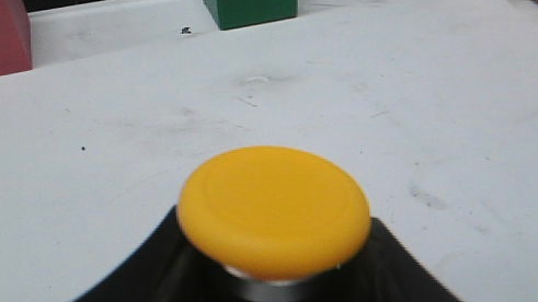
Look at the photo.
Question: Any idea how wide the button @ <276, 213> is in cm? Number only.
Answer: 4

